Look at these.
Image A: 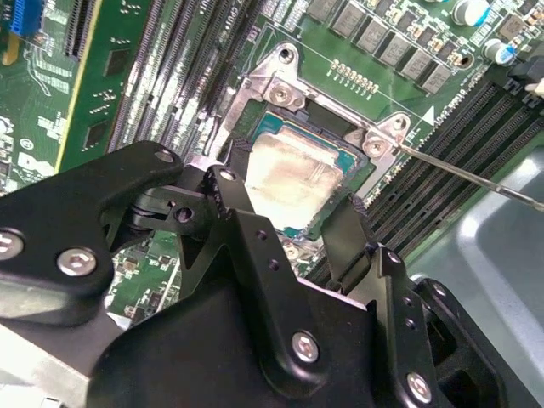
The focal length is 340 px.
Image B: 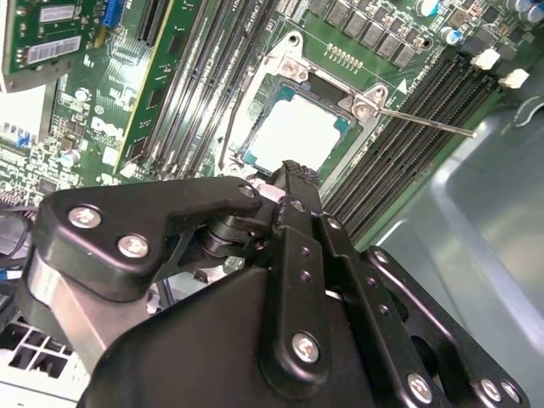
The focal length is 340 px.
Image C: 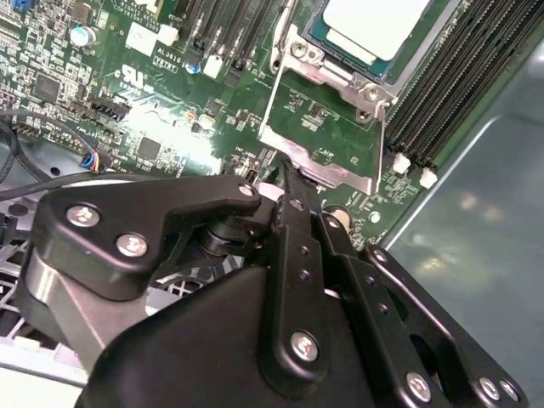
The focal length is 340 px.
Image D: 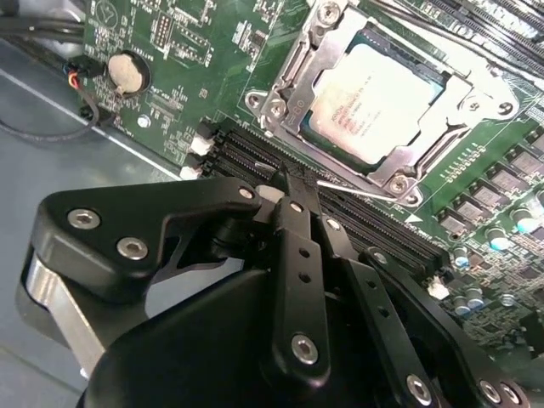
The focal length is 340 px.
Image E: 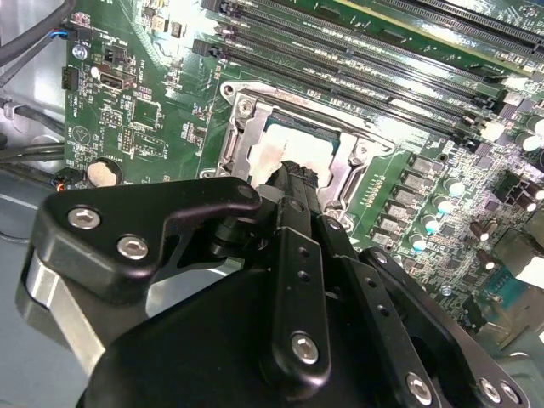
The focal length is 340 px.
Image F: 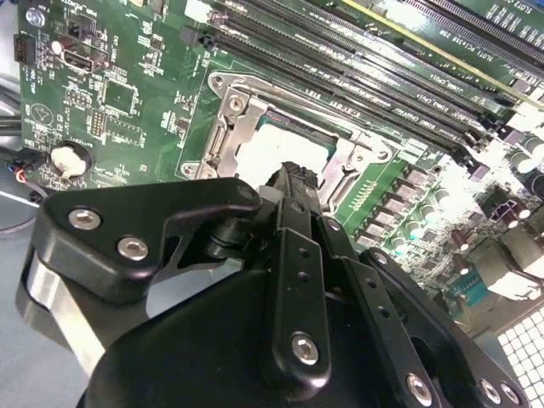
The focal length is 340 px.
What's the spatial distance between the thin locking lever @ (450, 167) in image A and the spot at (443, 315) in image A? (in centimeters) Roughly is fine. 5
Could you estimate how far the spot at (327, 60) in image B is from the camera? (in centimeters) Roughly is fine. 18
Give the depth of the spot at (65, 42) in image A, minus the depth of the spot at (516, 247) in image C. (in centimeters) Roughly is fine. -4
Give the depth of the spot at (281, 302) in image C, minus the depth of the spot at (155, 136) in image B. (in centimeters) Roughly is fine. -13
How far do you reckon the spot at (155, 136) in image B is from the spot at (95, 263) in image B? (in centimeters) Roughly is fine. 15
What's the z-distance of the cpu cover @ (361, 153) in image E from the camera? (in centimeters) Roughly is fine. 19
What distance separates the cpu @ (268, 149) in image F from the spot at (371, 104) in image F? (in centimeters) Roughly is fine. 6
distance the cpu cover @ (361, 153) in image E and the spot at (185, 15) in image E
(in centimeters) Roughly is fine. 12
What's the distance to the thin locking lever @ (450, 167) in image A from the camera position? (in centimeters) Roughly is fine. 12
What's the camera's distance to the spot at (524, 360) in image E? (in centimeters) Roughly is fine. 19
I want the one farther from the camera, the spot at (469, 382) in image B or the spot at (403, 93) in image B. spot at (403, 93) in image B
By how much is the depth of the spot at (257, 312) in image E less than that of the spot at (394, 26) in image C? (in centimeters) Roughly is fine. 9
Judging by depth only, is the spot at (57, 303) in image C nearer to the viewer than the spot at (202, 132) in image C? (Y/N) Y
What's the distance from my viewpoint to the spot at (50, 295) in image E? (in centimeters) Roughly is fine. 7
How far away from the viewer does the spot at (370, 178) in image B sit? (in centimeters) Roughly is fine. 22
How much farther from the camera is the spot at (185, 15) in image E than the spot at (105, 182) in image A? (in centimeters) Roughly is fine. 9
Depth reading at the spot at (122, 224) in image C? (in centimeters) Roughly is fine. 7
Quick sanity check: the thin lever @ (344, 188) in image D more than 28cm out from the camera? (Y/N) N
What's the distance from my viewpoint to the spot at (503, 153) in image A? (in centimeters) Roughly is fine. 15
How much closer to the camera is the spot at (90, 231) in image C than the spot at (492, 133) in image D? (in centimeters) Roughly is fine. 8
